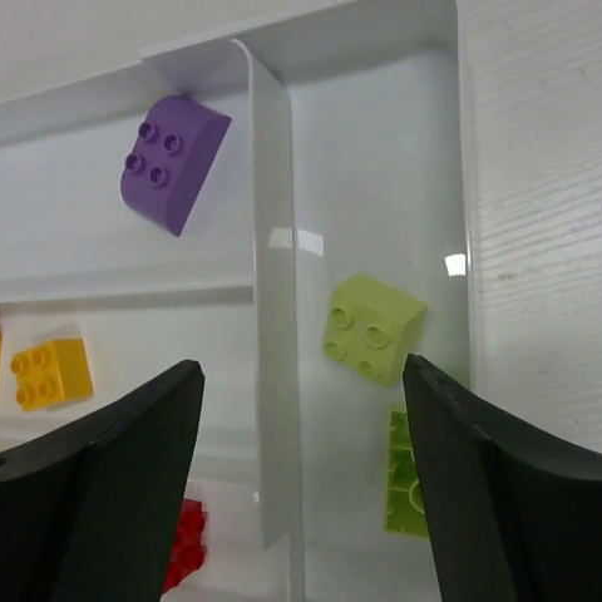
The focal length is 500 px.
On the horizontal axis of the image, the gripper is positioned relative to the red lego at (187, 557) on the right.
Best lateral move for the gripper to clear the lime green brick at (374, 325): left.
Vertical direction in the photo, the red lego at (187, 557) to the lime green brick at (374, 325): up.
